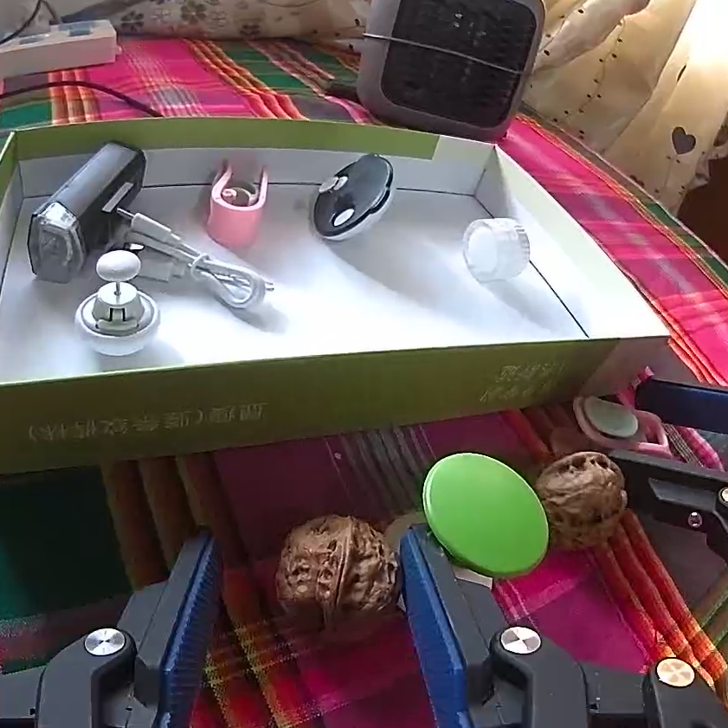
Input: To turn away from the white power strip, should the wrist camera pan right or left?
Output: Right
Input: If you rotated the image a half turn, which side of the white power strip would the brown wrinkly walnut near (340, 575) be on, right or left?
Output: Left
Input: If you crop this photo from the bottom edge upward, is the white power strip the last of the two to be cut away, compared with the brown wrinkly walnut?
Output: Yes
